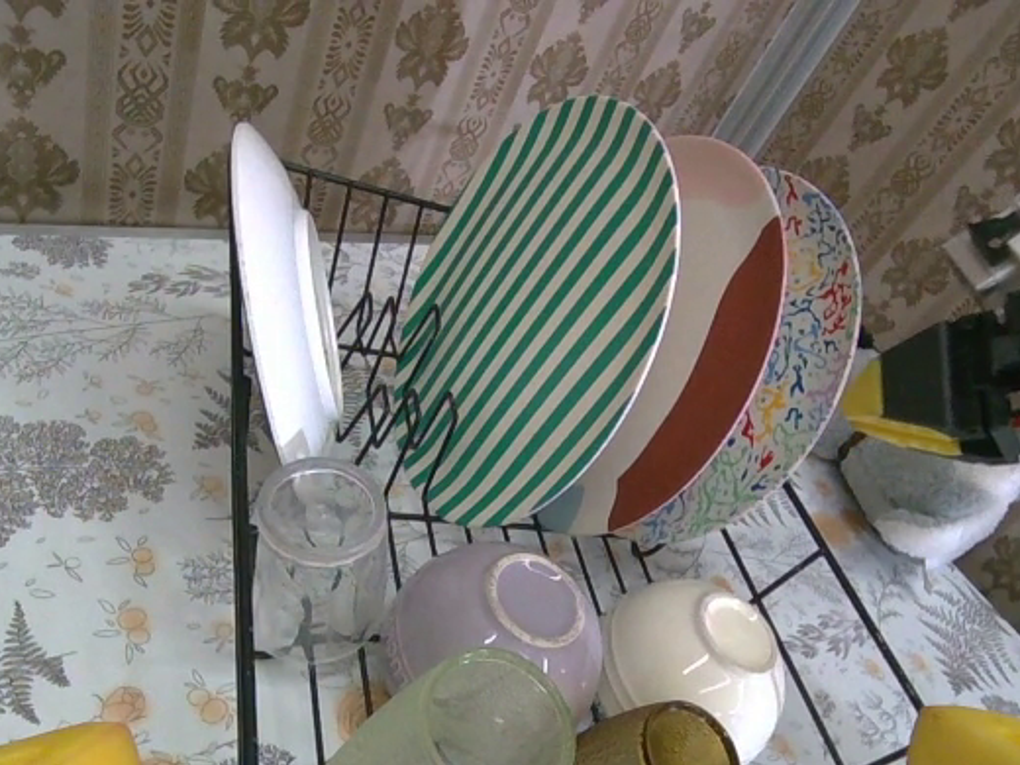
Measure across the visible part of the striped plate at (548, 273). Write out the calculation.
Real span ≈ 24.2 cm
Opposite edges: (453, 521), (621, 102)
Span in the image = √((621 - 453)² + (521 - 102)²) = 451 px
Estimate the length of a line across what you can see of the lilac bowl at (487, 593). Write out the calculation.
Real span ≈ 10.3 cm
Opposite edges: (390, 608), (601, 643)
Span in the image = √((601 - 390)² + (643 - 608)²) = 214 px
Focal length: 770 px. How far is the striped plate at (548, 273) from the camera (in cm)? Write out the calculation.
Depth = focal length × real span / span in the image = 770 × 24.2 / 451 = 41.3 cm
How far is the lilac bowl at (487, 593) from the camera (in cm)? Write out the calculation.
Depth = focal length × real span / span in the image = 770 × 10.3 / 214 = 37.1 cm
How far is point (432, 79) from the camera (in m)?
0.628
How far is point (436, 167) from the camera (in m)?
0.701
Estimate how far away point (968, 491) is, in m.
0.615
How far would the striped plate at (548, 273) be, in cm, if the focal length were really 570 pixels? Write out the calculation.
Depth = focal length × real span / span in the image = 570 × 24.2 / 451 = 30.6 cm
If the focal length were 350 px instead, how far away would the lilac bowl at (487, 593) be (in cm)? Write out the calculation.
Depth = focal length × real span / span in the image = 350 × 10.3 / 214 = 16.8 cm
